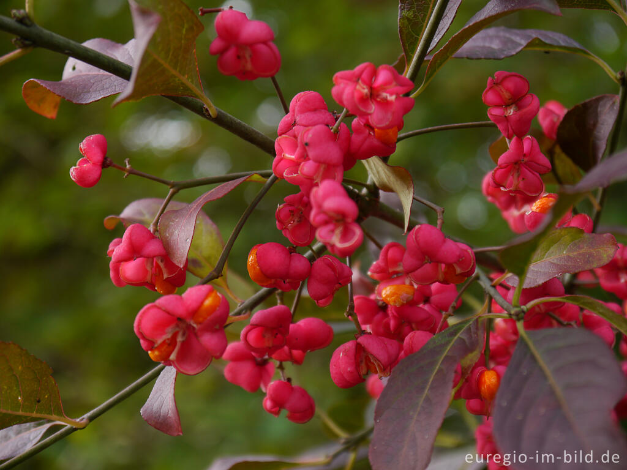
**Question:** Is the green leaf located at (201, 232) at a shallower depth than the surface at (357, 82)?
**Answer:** No

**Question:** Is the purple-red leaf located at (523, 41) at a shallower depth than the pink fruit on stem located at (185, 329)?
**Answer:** No

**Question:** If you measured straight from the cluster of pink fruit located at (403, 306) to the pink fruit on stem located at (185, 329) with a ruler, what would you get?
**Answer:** Measured in 3D, the distance from the cluster of pink fruit located at (403, 306) to the pink fruit on stem located at (185, 329) is 39 millimetres.

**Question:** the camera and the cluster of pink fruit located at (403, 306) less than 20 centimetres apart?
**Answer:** Yes

